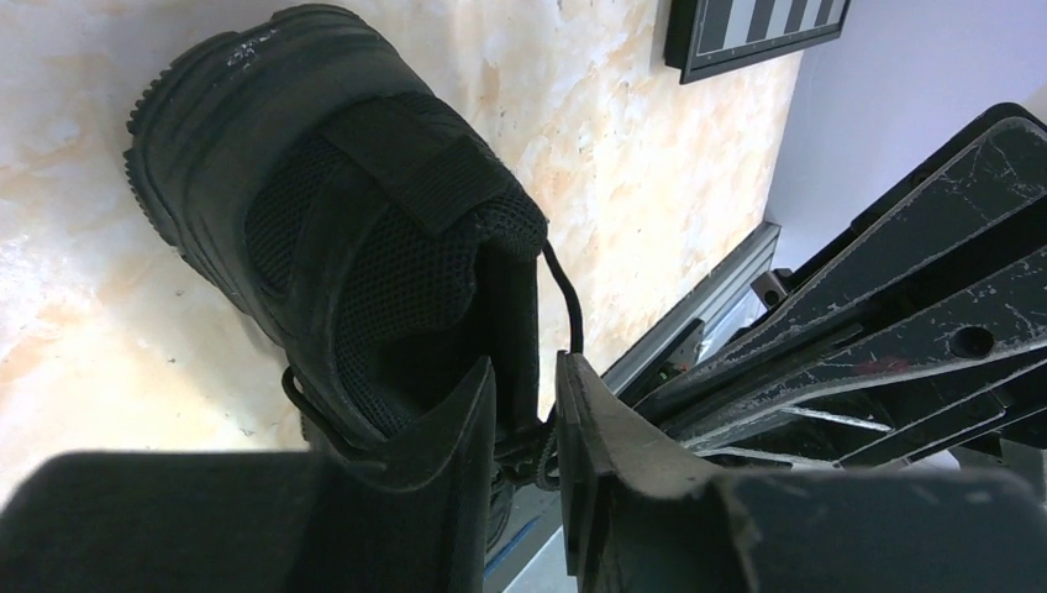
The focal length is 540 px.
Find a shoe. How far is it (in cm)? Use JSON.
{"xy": [329, 194], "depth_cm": 11.7}
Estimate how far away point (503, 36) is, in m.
0.24
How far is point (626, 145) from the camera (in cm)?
35.6
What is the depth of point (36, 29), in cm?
13.0
